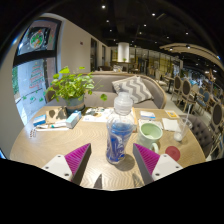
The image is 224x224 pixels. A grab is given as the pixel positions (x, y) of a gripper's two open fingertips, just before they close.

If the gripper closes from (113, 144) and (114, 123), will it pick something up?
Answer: No

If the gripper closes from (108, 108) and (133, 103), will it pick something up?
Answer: Yes

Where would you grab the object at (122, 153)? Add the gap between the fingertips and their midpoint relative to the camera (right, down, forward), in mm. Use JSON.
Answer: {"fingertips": [[106, 109], [136, 103]], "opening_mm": 81, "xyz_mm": [23, -12, 194]}

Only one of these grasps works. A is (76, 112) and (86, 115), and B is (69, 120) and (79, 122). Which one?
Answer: B

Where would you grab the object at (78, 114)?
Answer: [[63, 125], [78, 124]]

